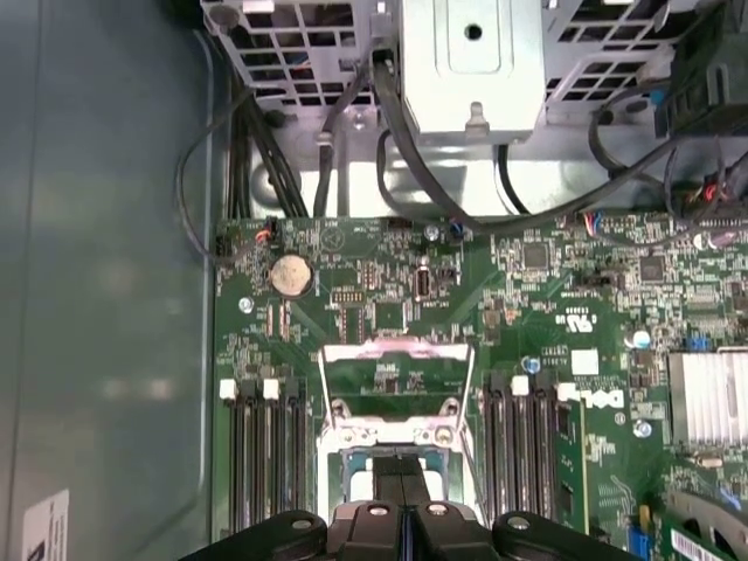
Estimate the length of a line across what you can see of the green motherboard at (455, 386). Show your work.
Actual size ≈ 21.9 cm
Edge pixels: (216, 386), (670, 386)
Size in the image = 670 - 216 = 454 px
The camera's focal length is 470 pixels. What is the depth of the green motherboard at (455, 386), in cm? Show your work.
Distance = focal length · actual size / size in the image = 470 · 21.9 / 454 = 22.7 cm
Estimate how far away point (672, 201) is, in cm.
23.1
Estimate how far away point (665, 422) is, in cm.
22.4
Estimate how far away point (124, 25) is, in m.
0.163
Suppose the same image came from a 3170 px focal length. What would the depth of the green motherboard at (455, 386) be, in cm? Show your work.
Distance = focal length · actual size / size in the image = 3170 · 21.9 / 454 = 152.9 cm
